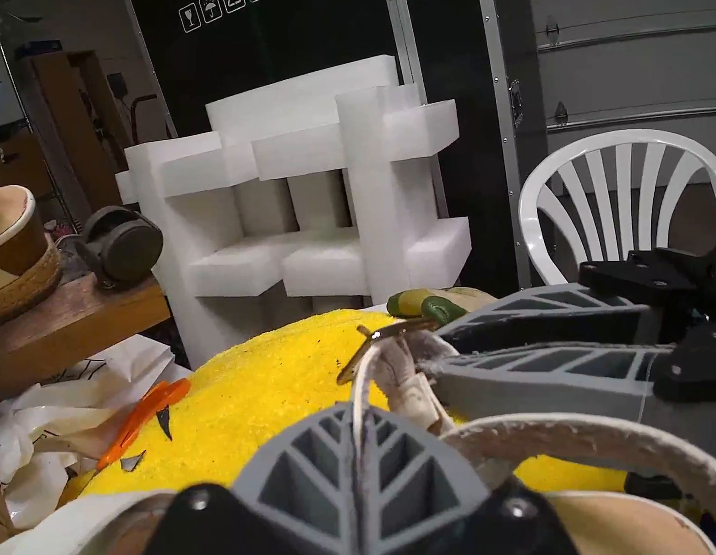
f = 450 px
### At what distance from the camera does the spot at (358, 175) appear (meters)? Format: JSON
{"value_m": 0.826}

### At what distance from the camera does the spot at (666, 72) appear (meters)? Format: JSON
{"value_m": 2.384}

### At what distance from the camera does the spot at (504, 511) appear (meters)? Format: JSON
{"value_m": 0.070}

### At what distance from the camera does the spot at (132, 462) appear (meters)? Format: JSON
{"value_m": 0.268}

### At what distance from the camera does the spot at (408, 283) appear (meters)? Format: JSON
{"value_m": 0.875}

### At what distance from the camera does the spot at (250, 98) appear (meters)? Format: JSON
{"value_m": 1.152}

